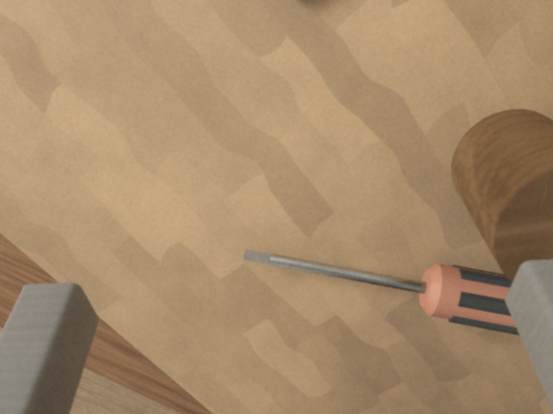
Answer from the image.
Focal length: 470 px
From the screwdriver at (436, 289) to the point at (471, 59) it is 0.079 m.
Along the camera's viewing axis, the screwdriver at (436, 289) is 0.166 m out.
The point at (371, 172) appears at a camera distance of 0.170 m.
Comparing the point at (190, 269) and the cylinder at (543, 194), the smaller distance from the camera belongs to the cylinder at (543, 194).
